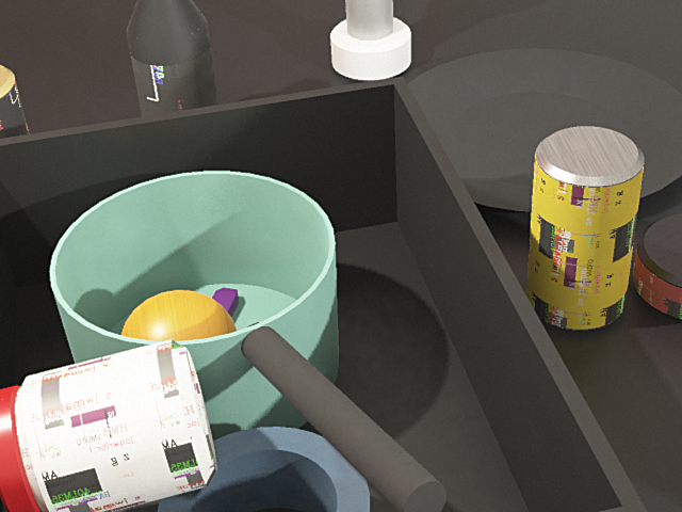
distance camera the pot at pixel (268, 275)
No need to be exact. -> In camera coordinates, the pot at pixel (268, 275) has a depth of 31 inches.
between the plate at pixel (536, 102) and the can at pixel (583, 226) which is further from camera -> Of the two, the plate at pixel (536, 102) and the can at pixel (583, 226), the farther is the plate.
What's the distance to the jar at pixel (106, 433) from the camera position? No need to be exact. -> The jar at pixel (106, 433) has a depth from the camera of 21 inches.
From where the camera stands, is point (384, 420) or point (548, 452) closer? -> Of the two, point (384, 420) and point (548, 452), the one nearest the camera is point (548, 452).
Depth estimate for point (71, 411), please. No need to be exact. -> Looking through the camera, point (71, 411) is about 21 inches away.
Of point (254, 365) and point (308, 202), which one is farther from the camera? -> Comparing how far point (308, 202) and point (254, 365) are from the camera, the farther is point (308, 202).
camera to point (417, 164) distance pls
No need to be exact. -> The range from the camera to point (417, 164) is 30 inches.
